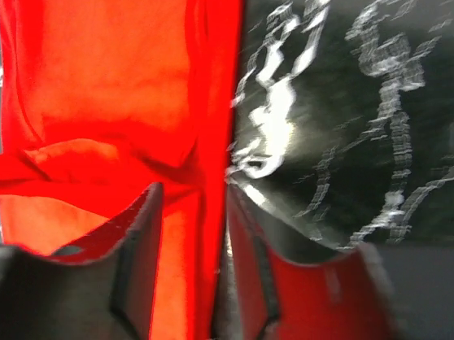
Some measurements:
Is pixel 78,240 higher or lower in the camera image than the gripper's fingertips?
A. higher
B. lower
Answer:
B. lower
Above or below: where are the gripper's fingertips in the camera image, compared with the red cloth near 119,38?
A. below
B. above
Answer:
A. below
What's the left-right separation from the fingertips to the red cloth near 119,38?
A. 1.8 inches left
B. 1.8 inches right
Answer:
A. 1.8 inches left
